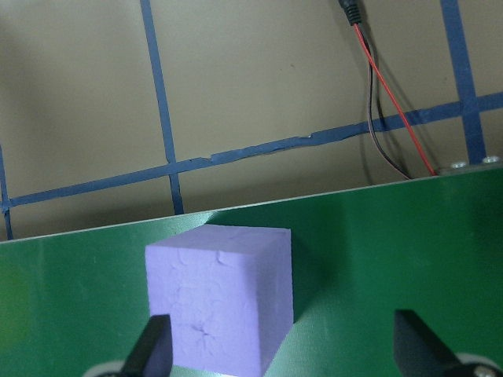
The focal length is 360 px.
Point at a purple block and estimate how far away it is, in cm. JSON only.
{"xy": [221, 279], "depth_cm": 18.2}
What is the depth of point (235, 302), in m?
0.18
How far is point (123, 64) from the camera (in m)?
0.36
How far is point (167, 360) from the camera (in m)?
0.14
